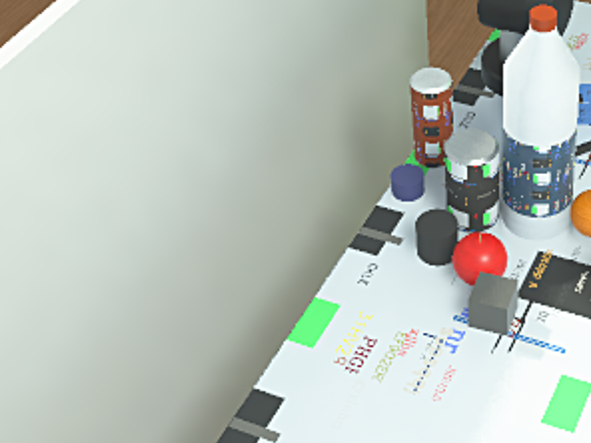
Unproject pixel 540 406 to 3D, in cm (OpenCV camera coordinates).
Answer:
(26.4, 20.1, 126.7)

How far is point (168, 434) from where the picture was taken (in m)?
1.58

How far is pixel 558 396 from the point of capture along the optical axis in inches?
50.12

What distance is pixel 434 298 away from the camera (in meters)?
1.40

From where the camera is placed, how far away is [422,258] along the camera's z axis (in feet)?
4.71

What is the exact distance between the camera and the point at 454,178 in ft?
4.62

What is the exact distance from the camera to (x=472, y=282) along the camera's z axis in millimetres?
1375

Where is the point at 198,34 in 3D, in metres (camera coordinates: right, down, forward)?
(-0.109, -0.213, 1.374)

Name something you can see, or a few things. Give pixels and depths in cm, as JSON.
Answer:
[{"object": "can", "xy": [472, 180], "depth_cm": 139.7}, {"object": "block", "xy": [494, 304], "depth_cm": 131.7}]

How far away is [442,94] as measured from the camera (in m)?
1.47

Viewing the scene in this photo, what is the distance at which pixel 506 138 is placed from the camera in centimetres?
136.5
